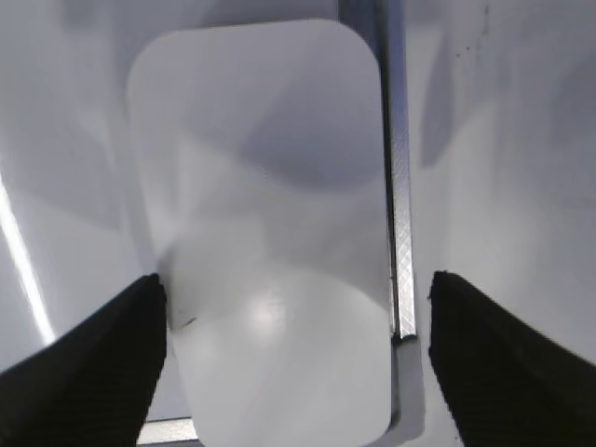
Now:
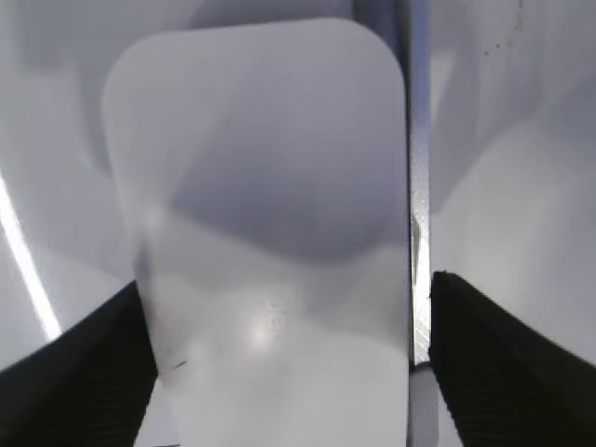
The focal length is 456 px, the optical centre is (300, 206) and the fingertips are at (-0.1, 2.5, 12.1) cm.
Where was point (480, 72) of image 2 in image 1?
[452, 70]
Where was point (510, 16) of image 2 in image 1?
[478, 23]
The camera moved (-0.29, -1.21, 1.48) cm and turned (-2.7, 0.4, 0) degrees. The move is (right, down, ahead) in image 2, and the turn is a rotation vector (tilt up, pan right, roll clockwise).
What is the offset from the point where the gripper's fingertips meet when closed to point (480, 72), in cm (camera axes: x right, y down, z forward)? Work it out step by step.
Match in image 1: (452, 70)
Lens distortion: small
Without the rotation = (452, 70) rotated by (2.7, -0.4, 0) degrees = (451, 47)
Shift in x = 451 - 480 = -29 px
Pixels from centre = 451 - 300 = 151 px
Depth = (focal length * move right - pixels from centre * move ahead) / shift = (456 * (-0.29) - 151 * 1.48) / (-29) = (-132.24 - 223.48) / (-29) = -355.72 / (-29) = 12.3 cm
Right of the camera = (x - centre x) * depth / focal length = (480 - 300) * 12.3 / 456 = 4.9 cm
Down from the camera = (y - centre y) * depth / focal length = (72 - 206) * 12.3 / 456 = -3.6 cm
From the fingertips = (right, down, depth) - fingertips = (4.9, -3.6, 12.3) - (-0.1, 2.5, 12.1) = (5.0, -6.1, 0.2) cm
Between the fingers? no
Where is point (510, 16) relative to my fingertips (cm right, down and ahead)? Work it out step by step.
Match in image 1: (478, 23)
Lens distortion: small
Without the rotation = (478, 23) rotated by (2.7, -0.4, 0) degrees = (478, -2)
Shift in x = 478 - 510 = -32 px
Pixels from centre = 478 - 300 = 178 px
Depth = (focal length * move right - pixels from centre * move ahead) / shift = (456 * (-0.29) - 178 * 1.48) / (-32) = (-132.24 - 263.44) / (-32) = -395.68 / (-32) = 12.4 cm
Right of the camera = (x - centre x) * depth / focal length = (510 - 300) * 12.4 / 456 = 5.7 cm
Down from the camera = (y - centre y) * depth / focal length = (16 - 206) * 12.4 / 456 = -5.2 cm
From the fingertips = (right, down, depth) - fingertips = (5.7, -5.2, 12.4) - (-0.1, 2.5, 12.1) = (5.8, -7.7, 0.3) cm
Between the fingers? no
